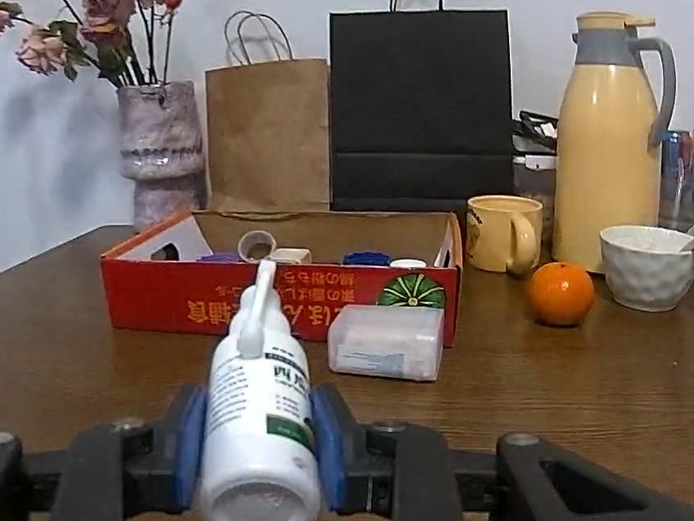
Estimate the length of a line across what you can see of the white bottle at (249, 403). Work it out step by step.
True size: about 2.3 cm
Edges: (206, 408), (309, 397)
Size in the image = sqrt((309 - 206)^2 + (408 - 397)^2) = 104 px
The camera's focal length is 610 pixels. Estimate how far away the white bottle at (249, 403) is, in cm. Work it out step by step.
Distance = focal length * true size / size in the image = 610 * 2.3 / 104 = 13.5 cm
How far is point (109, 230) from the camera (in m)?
1.023
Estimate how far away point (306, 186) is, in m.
0.901
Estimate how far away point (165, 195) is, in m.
0.950
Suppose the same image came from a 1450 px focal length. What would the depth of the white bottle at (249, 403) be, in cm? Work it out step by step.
Distance = focal length * true size / size in the image = 1450 * 2.3 / 104 = 32.1 cm
